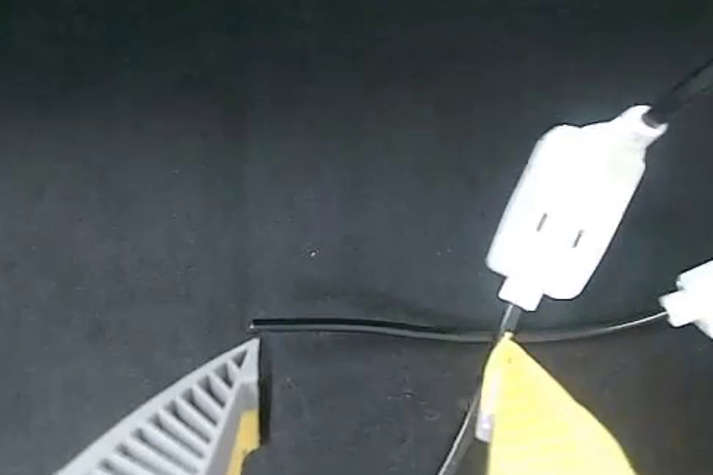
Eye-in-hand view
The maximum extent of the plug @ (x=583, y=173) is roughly 6.0 cm.
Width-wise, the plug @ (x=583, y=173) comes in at 3.0 cm.
